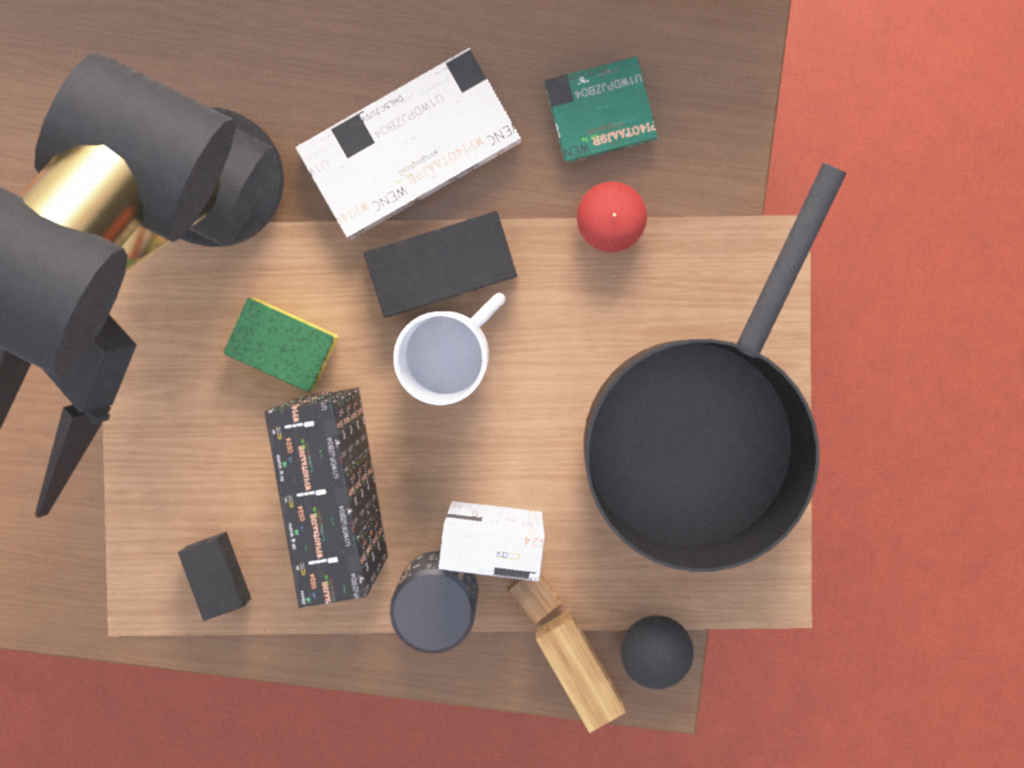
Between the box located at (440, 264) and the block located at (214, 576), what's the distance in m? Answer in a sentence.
Taking depth into account, the box located at (440, 264) and the block located at (214, 576) are 0.35 m apart.
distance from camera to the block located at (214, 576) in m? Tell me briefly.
The depth of the block located at (214, 576) is 1.44 m.
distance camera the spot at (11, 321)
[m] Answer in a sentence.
The spot at (11, 321) appears at a camera distance of 1.01 m.
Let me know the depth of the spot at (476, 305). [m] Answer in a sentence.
The range from the camera to the spot at (476, 305) is 1.48 m.
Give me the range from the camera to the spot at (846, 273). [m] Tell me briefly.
The spot at (846, 273) sits 2.08 m from the camera.
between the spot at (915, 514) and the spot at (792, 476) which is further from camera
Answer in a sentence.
When the spot at (915, 514) and the spot at (792, 476) are compared by camera distance, the farther is the spot at (915, 514).
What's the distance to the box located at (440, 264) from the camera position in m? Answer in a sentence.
The range from the camera to the box located at (440, 264) is 1.43 m.
